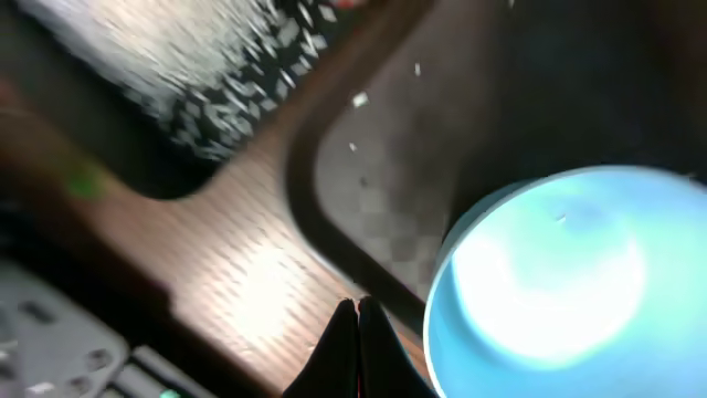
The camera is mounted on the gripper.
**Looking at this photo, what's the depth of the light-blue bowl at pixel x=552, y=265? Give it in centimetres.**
16.8 centimetres

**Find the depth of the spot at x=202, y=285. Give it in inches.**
7.4 inches

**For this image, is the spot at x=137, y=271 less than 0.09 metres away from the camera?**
nope

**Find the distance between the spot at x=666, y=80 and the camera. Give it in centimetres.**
15.4 centimetres

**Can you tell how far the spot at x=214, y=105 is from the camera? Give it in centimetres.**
16.5 centimetres

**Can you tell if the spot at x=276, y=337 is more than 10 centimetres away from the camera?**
yep

